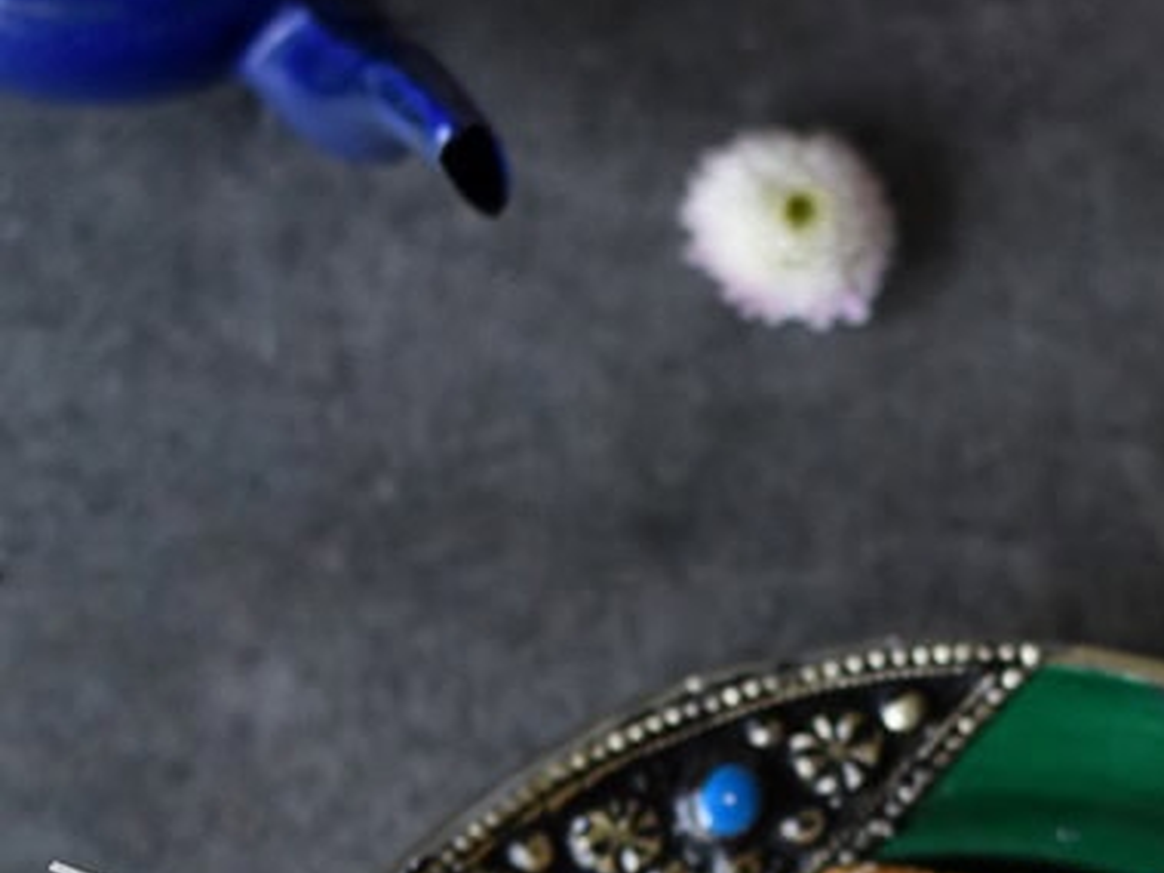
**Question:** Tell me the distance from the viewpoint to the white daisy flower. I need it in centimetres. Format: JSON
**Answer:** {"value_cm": 58.0}

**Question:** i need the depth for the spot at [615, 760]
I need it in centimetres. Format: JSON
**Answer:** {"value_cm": 52.4}

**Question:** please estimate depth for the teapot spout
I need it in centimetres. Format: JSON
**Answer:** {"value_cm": 52.4}

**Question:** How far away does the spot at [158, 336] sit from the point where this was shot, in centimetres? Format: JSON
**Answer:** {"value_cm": 59.2}

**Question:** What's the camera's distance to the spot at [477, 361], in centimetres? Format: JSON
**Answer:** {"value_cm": 59.2}

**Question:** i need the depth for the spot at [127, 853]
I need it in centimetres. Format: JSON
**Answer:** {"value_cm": 58.0}

